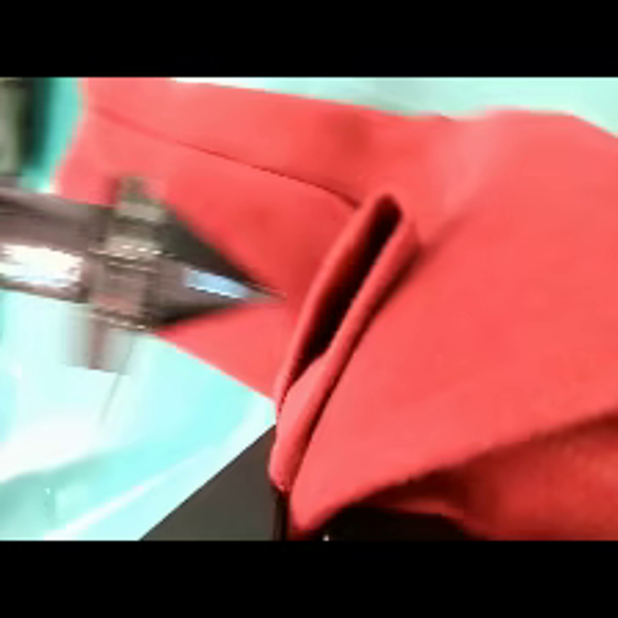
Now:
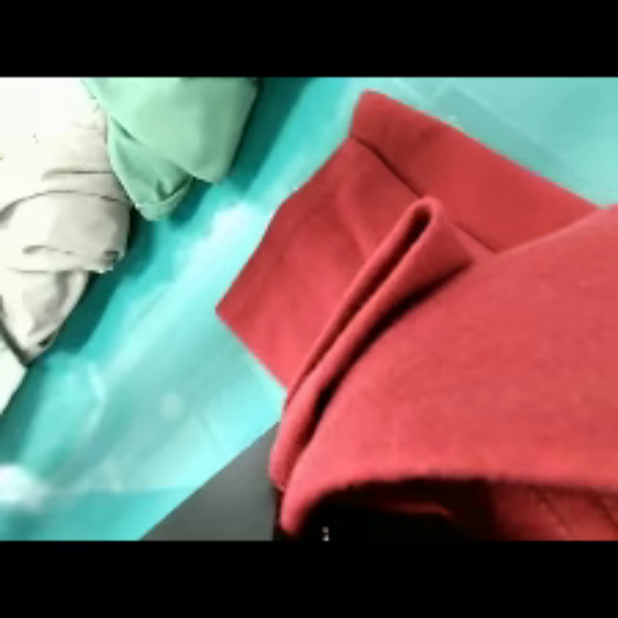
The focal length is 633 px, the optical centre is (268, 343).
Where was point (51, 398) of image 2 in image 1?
out of view
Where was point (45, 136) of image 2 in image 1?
out of view
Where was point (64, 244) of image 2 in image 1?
out of view
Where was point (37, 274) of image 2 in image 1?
out of view
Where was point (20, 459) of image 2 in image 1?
out of view
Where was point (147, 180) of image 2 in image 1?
out of view
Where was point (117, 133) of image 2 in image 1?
out of view
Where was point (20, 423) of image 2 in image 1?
out of view
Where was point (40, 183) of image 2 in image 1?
out of view
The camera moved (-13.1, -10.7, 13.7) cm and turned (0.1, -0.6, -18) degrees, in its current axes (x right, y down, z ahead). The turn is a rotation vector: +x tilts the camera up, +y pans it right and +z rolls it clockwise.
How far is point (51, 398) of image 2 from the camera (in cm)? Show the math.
Same point in image 1: out of view, so can't triangulate
Depth ≈ 61.2 cm
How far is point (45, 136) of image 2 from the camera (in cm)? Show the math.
Same point in image 1: out of view, so can't triangulate
Depth ≈ 55.6 cm
